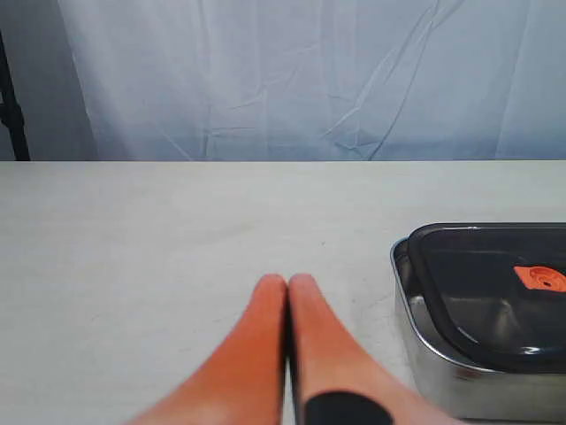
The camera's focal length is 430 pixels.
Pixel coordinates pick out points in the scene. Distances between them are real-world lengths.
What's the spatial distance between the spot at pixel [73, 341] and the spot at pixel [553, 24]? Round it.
About 29 inches.
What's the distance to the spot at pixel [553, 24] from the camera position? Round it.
About 25 inches.
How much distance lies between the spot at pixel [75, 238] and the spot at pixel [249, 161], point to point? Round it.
About 13 inches.
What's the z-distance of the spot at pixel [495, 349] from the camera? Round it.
About 10 inches.
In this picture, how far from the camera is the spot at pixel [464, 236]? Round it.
About 15 inches.
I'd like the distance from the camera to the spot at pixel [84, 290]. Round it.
About 17 inches.
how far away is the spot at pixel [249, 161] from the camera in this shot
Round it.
About 30 inches.
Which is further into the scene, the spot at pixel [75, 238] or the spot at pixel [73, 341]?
The spot at pixel [75, 238].
